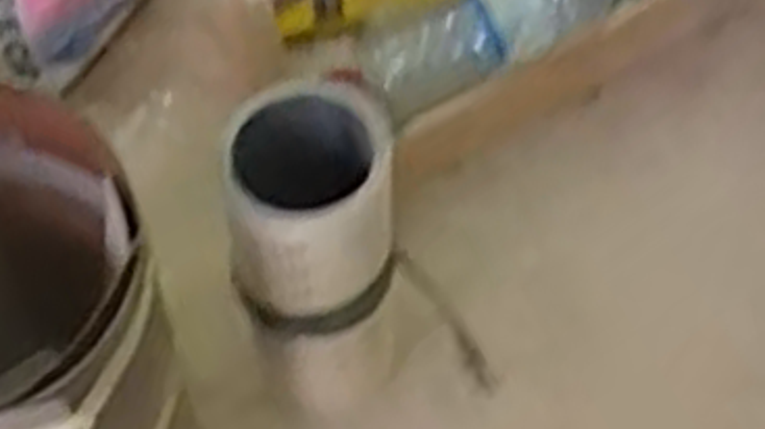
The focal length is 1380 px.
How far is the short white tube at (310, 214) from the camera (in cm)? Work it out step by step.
Edge pixels: (312, 79), (313, 322)
Actual size ~ 17.5 cm
Size in pixels = sqrt((313 - 312)**2 + (322 - 79)**2) = 243 px
Distance from the camera = focal length * actual size / size in pixels = 1380 * 17.5 / 243 = 99.4 cm
